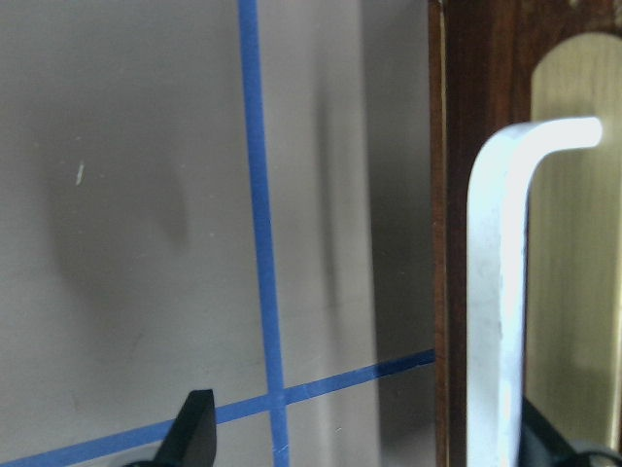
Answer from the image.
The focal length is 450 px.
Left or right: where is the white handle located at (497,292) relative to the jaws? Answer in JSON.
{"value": "right"}
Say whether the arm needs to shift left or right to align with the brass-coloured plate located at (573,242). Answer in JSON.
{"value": "right"}
